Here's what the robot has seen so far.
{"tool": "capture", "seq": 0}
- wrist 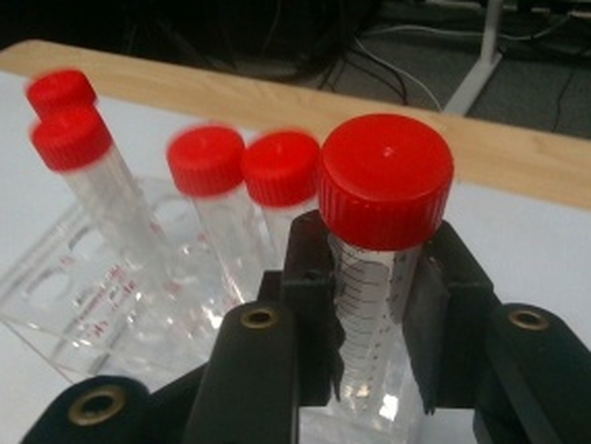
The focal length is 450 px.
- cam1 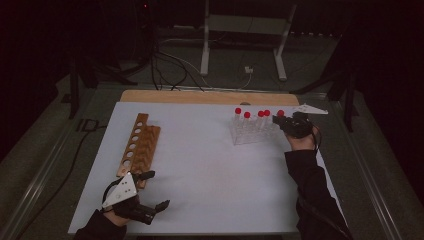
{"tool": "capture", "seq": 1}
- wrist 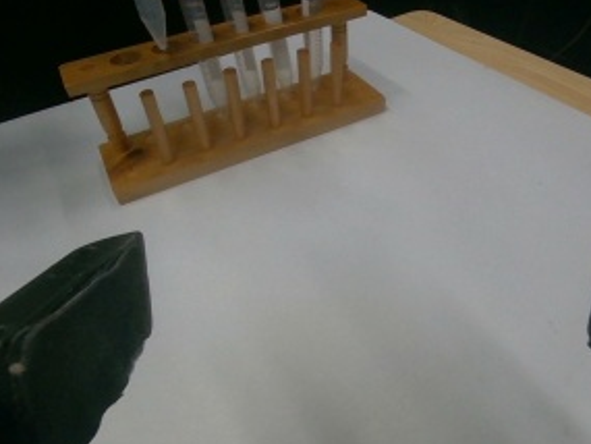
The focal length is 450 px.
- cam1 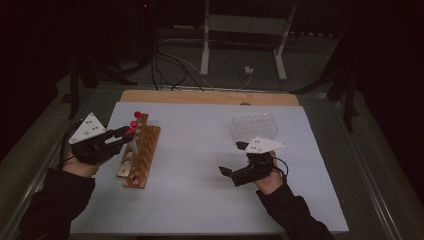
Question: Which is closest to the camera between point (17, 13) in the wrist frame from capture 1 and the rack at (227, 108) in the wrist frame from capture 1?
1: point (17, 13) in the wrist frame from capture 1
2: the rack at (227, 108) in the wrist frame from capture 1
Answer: 2: the rack at (227, 108) in the wrist frame from capture 1

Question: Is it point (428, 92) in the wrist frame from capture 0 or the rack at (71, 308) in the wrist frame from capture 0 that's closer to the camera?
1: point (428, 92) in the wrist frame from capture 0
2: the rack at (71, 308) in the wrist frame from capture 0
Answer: 2: the rack at (71, 308) in the wrist frame from capture 0

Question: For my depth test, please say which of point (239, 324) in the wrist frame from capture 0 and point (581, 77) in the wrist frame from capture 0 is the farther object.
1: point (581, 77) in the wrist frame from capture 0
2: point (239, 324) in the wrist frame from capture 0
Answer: 1: point (581, 77) in the wrist frame from capture 0

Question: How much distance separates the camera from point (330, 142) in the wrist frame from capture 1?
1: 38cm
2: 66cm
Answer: 1: 38cm

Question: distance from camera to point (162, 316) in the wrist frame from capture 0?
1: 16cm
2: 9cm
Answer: 1: 16cm

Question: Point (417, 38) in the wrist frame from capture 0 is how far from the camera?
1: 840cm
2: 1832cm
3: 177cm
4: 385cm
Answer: 3: 177cm

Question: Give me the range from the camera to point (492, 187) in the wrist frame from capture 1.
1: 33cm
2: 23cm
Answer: 1: 33cm

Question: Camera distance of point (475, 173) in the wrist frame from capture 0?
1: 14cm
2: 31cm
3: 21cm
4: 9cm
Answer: 2: 31cm

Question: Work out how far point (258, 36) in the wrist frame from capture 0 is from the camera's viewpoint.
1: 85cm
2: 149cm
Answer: 2: 149cm

